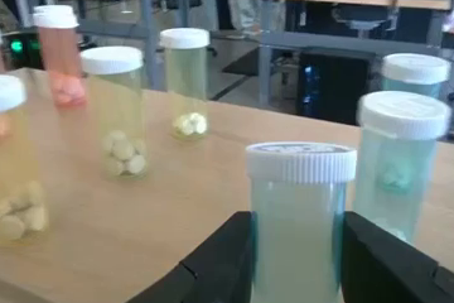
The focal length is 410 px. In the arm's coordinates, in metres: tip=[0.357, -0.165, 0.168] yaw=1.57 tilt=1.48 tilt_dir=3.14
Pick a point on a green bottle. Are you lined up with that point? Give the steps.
Green bottle: at (298, 259)
Where the gripper would land if it went straight down: (291, 231)
Offset right in the picture ≈ 0.001 m
Offset up in the picture ≈ -0.014 m
Picture right, in the arm's axes = (cos(yaw), sin(yaw)) = (cos(1.57), sin(1.57)) = (0.001, 1.000)
Picture up, in the arm's axes = (-sin(yaw), cos(yaw)) = (-1.000, 0.001)
Move = offset right × picture right + offset up × picture up = 0.001 × (0.001, 1.000) + (-0.014) × (-1.000, 0.001) = (0.014, 0.001) m
Goal = tip + move = (0.357, -0.165) + (0.014, 0.001) = (0.371, -0.164) m
Length of the move = √(0.014² + 0.001²) = 0.014 m
Lined up (within 0.02 m)? 0.014 < 0.02, so yes
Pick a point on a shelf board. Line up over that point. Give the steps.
Shelf board: at (154, 222)
Where the gripper would land if it went straight down: (291, 231)
Offset right in the picture ≈ -0.053 m
Offset up in the picture ≈ 0.054 m
Picture right, in the arm's axes = (cos(yaw), sin(yaw)) = (cos(1.57), sin(1.57)) = (0.001, 1.000)
Picture up, in the arm's axes = (-sin(yaw), cos(yaw)) = (-1.000, 0.001)
Move = offset right × picture right + offset up × picture up = -0.053 × (0.001, 1.000) + 0.054 × (-1.000, 0.001) = (-0.054, -0.053) m
Goal = tip + move = (0.357, -0.165) + (-0.054, -0.053) = (0.303, -0.218) m
Length of the move = √((-0.054)² + (-0.053)²) = 0.076 m
Lined up before moving (within 0.02 m)? 0.076 ≥ 0.02, so no
